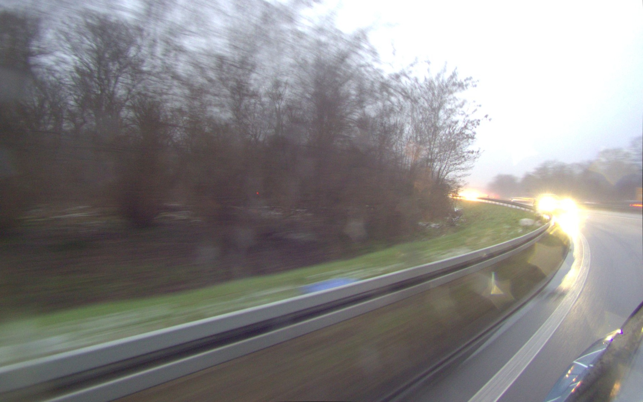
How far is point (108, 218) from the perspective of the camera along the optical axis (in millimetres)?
15589

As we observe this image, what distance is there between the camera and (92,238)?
35.6 ft

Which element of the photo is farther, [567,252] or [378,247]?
[378,247]

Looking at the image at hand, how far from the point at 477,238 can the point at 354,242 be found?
5.36 metres

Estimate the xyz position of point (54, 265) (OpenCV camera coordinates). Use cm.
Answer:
(-614, 154, 776)

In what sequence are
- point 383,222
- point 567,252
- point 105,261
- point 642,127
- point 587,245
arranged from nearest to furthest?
1. point 105,261
2. point 567,252
3. point 587,245
4. point 383,222
5. point 642,127

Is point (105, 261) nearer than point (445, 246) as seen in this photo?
No

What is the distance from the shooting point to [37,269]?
7.55m

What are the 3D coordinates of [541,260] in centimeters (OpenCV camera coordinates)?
(487, 131, 720)

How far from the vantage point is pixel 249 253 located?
10241 mm

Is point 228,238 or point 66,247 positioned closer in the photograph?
point 66,247

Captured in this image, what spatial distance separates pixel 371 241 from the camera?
46.4 ft

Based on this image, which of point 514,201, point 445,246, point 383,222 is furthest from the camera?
point 514,201

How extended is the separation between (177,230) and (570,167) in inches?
498

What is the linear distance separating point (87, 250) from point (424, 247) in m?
8.51

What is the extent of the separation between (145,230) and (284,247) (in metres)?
4.84

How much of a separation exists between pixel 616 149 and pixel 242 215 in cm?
7721

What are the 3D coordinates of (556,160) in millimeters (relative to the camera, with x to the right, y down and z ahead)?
(6751, -986, 9389)

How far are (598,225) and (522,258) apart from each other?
47.2 feet

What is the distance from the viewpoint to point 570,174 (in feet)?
30.3

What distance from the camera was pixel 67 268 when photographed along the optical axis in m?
7.61

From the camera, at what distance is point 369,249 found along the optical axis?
1300 centimetres

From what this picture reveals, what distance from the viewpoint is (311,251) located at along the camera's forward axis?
11.9 metres
